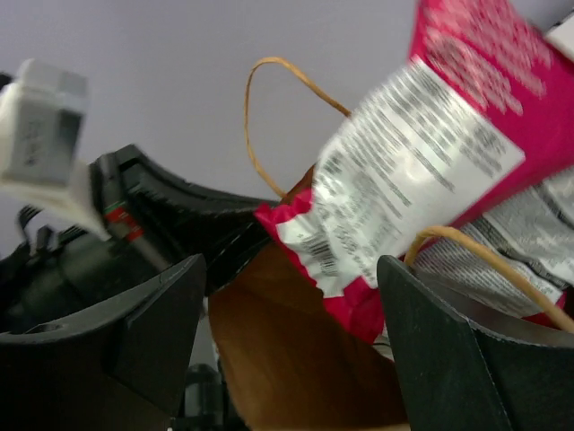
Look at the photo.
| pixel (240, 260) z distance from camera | 9 inches |
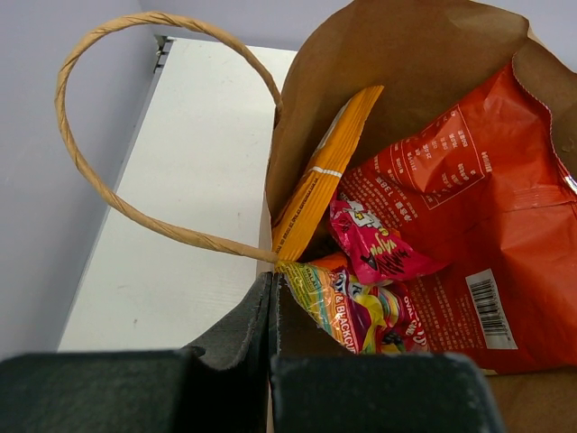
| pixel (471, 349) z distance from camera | 9 inches |
